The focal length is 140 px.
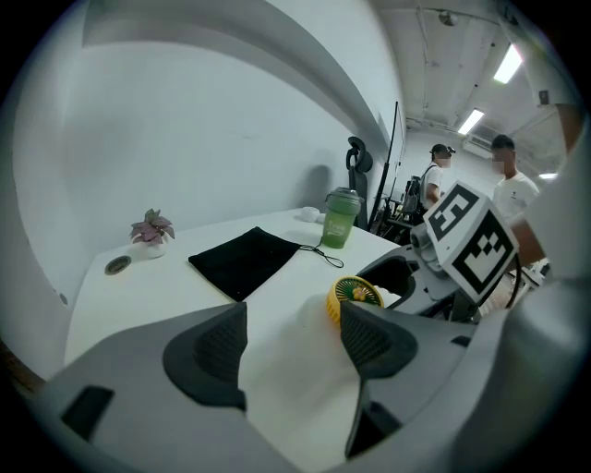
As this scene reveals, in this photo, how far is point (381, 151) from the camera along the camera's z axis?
1.663m

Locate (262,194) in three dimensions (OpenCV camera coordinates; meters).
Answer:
(-0.144, -0.180, 0.591)

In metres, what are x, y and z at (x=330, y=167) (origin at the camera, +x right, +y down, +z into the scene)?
(0.240, -0.470, 0.895)

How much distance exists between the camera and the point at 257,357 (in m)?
0.120

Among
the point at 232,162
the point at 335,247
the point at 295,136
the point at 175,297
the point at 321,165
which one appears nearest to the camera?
the point at 175,297

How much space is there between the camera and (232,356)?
0.209 feet

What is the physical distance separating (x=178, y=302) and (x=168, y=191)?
34.9 centimetres

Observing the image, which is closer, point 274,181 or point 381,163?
point 274,181

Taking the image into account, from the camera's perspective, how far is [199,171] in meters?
0.368

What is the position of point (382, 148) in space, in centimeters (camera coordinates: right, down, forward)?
(116.7, -116.7, 150.7)

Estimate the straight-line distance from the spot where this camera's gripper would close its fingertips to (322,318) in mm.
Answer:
98

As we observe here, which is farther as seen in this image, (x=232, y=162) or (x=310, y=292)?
(x=232, y=162)

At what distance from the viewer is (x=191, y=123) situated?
0.928 ft

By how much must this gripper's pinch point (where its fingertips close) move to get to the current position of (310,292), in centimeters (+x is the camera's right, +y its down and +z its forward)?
(1.7, 4.1, 11.0)

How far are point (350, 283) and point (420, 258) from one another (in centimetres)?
10.0

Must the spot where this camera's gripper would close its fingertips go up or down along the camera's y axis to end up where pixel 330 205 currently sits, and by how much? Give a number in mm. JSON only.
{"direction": "up", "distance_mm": 126}

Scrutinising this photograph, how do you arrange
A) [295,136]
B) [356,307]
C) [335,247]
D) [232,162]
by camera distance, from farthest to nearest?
1. [295,136]
2. [232,162]
3. [335,247]
4. [356,307]

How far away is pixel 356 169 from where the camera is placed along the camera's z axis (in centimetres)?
60.6

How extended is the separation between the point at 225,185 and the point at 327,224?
0.378m

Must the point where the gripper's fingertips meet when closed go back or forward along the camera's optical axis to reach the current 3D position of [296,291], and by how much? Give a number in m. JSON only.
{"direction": "forward", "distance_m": 0.109}

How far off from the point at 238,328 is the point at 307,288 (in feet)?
0.543

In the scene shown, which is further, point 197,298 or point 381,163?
point 381,163

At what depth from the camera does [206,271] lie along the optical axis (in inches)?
8.46

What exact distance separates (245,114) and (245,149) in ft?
0.421

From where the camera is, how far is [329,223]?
0.344m

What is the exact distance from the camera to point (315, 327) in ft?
0.536

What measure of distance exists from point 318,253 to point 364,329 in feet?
0.891
